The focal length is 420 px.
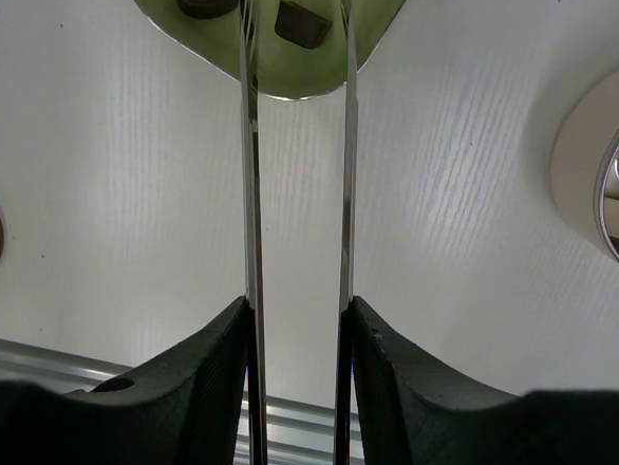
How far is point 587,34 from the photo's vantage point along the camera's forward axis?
0.226 meters

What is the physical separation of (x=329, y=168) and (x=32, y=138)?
0.672ft

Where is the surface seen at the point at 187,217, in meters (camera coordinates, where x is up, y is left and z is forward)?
(0.011, 0.086, 0.290)

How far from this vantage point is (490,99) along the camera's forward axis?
0.796 ft

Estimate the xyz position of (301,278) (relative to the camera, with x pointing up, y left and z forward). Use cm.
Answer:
(-3.3, 0.6, 29.7)

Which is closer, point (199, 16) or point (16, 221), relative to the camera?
point (199, 16)

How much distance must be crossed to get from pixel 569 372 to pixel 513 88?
209 millimetres

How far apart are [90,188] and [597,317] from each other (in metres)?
0.365

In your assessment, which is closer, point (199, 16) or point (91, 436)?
point (91, 436)

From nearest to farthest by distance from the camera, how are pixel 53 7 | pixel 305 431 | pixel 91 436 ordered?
pixel 91 436 → pixel 53 7 → pixel 305 431

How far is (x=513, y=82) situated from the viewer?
9.38 inches

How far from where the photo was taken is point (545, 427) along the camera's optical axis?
0.106 feet

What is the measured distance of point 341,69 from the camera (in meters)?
0.225

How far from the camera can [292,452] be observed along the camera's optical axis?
0.359 metres

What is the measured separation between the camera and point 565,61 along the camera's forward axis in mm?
232

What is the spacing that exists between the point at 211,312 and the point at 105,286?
8.6cm

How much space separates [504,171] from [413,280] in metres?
0.092

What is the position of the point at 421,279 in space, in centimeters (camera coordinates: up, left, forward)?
(-3.3, -7.8, 28.7)

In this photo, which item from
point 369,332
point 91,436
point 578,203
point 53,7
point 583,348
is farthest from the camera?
point 583,348

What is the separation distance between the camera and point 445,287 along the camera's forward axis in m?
0.287

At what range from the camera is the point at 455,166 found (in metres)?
0.258

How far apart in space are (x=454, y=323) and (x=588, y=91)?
0.167 meters

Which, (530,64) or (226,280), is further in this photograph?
(226,280)
